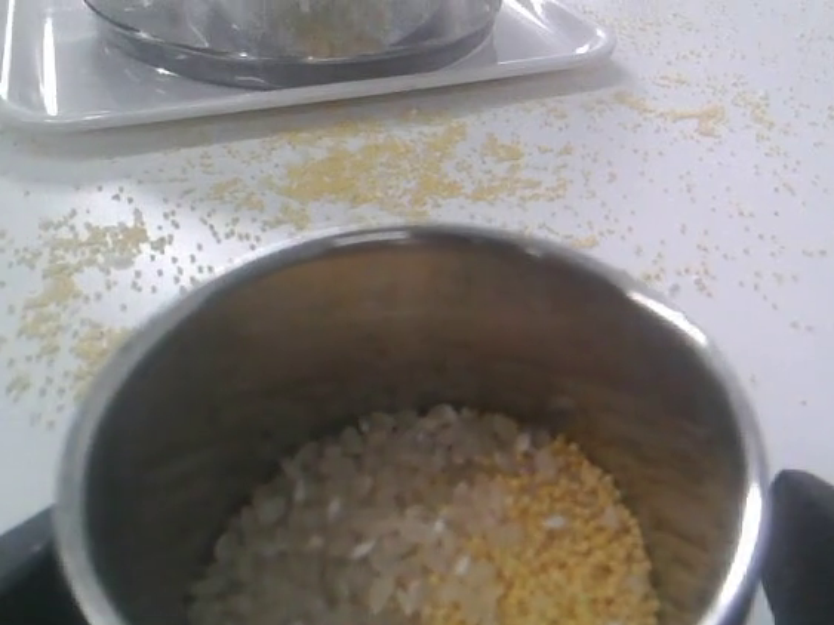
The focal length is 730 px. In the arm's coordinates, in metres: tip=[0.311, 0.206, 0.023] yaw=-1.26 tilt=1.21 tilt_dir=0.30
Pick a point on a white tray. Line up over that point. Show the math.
White tray: at (67, 82)
Going straight down, the gripper lands at: (464, 605)
Gap right in the image ≈ -0.159 m
Gap up in the image ≈ 0.215 m
Image right, in the arm's axes = (cos(yaw), sin(yaw)) = (cos(-1.26), sin(-1.26)) = (0.306, -0.952)
Image up, in the arm's axes = (-sin(yaw), cos(yaw)) = (0.952, 0.306)
Move = gap right × image right + gap up × image up = -0.159 × (0.306, -0.952) + 0.215 × (0.952, 0.306) = (0.156, 0.217) m
New position = tip + move = (0.311, 0.206) + (0.156, 0.217) = (0.467, 0.423) m
Distance to move = √(0.156² + 0.217²) = 0.267 m
Lined up to begin with (within 0.02 m)? 0.267 ≥ 0.02, so no
